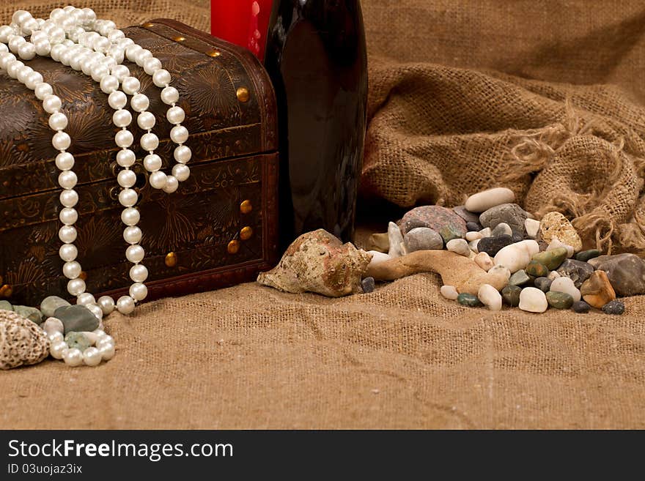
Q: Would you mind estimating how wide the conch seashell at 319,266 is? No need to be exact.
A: To grasp the conch seashell at 319,266, the gripper must open about 5 centimetres.
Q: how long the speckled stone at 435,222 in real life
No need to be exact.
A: Measured along its longest side, the speckled stone at 435,222 is about 5 centimetres.
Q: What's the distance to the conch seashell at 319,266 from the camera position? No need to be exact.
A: Along the camera's viewing axis, the conch seashell at 319,266 is 104 centimetres out.
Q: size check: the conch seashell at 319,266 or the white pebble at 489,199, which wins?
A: Between the conch seashell at 319,266 and the white pebble at 489,199, the one that would be longer end to end is the conch seashell.
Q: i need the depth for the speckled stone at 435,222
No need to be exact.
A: From the look of it, the speckled stone at 435,222 is 113 centimetres from the camera.
